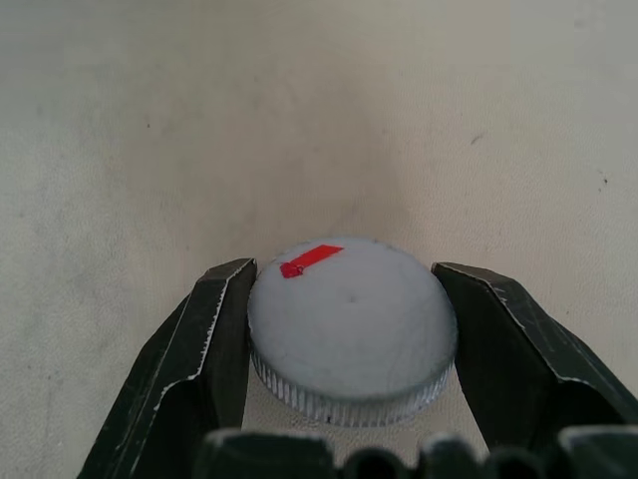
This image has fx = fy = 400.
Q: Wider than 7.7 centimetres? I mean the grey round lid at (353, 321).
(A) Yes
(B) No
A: (B)
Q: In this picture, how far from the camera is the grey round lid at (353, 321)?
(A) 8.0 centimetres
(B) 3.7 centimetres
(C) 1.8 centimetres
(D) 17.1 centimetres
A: (A)
